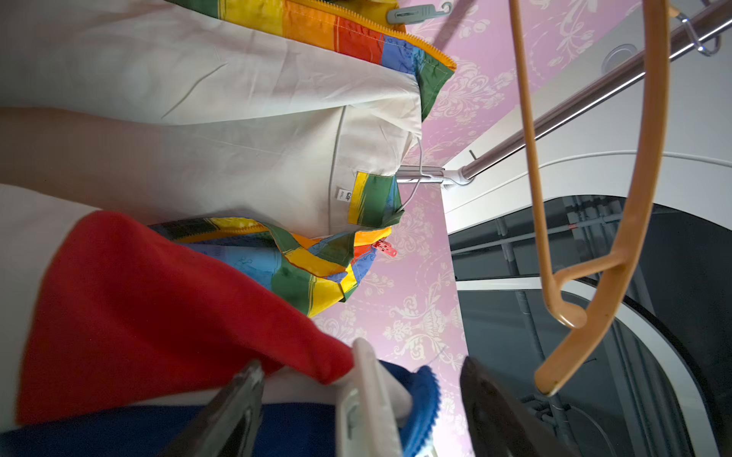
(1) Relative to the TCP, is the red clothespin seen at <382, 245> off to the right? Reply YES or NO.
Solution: YES
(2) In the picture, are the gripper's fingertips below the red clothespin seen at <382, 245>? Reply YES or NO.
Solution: YES
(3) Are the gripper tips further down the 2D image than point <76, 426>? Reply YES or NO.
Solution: NO
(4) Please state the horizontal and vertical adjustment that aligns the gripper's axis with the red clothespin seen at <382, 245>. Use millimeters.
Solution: 31 to the right and 124 down
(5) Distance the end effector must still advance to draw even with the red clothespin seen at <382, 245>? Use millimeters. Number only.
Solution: 290
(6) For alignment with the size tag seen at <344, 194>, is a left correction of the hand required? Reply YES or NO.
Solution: YES
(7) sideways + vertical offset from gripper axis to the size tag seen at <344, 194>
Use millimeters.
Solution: 26 to the left and 39 down
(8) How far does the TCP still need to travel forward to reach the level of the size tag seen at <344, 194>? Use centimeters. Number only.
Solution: 27.7
